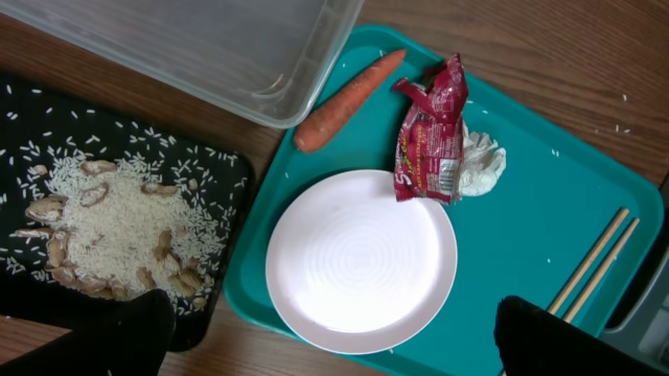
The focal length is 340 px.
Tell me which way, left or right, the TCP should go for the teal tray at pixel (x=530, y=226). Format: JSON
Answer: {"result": "right"}
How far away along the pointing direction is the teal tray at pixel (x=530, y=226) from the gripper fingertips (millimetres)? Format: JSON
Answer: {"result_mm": 244}
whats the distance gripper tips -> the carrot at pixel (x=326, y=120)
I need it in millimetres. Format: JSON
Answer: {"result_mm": 218}
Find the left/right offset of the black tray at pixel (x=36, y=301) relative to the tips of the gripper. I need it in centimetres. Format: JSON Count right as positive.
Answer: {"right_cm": -26.7}
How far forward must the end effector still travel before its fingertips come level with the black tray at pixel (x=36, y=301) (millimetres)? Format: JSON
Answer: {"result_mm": 154}
